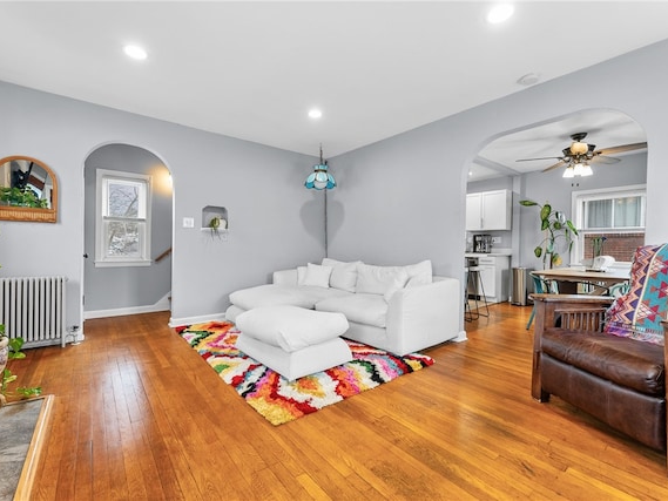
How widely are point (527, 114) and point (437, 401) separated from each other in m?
2.78

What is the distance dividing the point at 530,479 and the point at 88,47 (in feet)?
12.9

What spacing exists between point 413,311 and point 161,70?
3157mm

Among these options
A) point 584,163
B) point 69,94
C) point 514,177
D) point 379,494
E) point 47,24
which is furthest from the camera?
point 514,177

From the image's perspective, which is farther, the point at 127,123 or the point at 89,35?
the point at 127,123

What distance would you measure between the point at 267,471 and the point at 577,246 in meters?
6.21

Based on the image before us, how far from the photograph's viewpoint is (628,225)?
519cm

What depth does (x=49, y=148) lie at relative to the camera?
3.09 meters

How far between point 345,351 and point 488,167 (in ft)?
15.4

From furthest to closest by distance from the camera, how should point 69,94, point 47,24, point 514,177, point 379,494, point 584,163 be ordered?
point 514,177 → point 584,163 → point 69,94 → point 47,24 → point 379,494

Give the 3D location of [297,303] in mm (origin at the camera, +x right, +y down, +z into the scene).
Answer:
(-434, 612, 3658)

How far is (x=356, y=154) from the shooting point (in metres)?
5.04

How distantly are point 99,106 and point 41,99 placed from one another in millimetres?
484

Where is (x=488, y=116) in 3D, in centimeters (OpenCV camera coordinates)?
(161, -141, 342)

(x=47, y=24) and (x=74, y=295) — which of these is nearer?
(x=47, y=24)

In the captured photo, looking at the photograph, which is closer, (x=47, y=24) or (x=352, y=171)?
(x=47, y=24)

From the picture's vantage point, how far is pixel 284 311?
8.93ft

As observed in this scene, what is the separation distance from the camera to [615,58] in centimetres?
265

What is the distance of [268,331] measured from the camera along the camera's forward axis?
8.03 feet

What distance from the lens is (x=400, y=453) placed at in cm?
166

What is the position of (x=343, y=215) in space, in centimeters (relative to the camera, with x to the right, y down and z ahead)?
(14, -58, 525)

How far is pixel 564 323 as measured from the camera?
2.32m

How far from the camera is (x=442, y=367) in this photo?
9.36 feet
